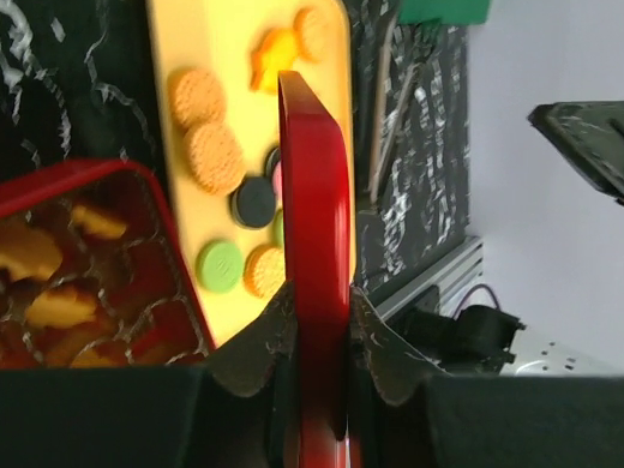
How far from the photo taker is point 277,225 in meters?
0.425

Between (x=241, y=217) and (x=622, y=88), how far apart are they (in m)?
0.634

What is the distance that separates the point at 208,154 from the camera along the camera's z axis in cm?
33.9

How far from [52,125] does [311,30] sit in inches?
9.63

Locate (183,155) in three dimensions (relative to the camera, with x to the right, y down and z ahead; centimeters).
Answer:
(-9.2, -5.6, 33.8)

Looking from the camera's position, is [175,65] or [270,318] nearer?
[270,318]

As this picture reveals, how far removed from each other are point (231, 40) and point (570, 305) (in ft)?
2.443

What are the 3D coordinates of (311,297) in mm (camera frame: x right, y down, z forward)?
(0, 14, 105)

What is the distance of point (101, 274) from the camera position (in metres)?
0.273

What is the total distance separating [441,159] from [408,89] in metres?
0.146

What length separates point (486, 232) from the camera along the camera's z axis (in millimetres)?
875

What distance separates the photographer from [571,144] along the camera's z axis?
274mm

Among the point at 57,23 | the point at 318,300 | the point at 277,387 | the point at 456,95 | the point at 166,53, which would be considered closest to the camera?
the point at 277,387

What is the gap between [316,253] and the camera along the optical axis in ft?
0.335

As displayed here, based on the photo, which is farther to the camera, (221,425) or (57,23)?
(57,23)

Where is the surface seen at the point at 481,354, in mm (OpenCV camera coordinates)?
(202, 144, 549)

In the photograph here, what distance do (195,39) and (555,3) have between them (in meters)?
0.624

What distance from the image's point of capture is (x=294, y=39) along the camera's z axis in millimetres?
404

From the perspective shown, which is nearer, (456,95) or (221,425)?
(221,425)

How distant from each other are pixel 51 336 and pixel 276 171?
0.709 feet

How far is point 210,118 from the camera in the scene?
1.152 feet

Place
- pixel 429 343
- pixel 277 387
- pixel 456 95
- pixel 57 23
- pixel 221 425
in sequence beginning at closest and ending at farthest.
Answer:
pixel 221 425 → pixel 277 387 → pixel 57 23 → pixel 429 343 → pixel 456 95

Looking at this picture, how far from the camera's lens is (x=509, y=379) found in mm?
34
